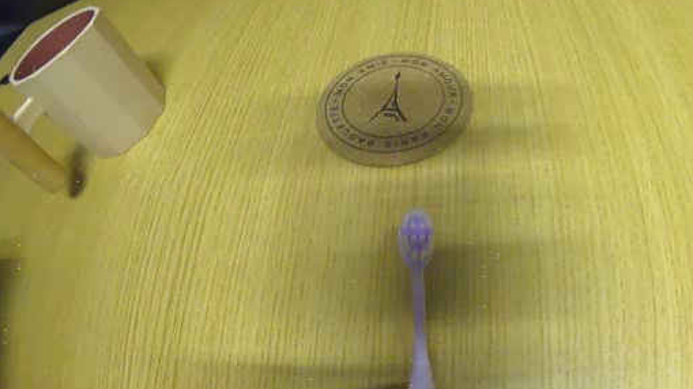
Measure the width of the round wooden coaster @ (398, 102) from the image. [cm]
9.2 cm
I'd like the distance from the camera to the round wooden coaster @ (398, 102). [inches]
9.8 in
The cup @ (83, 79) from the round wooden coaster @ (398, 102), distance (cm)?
19.8 cm
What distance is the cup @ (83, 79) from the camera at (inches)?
7.8 in
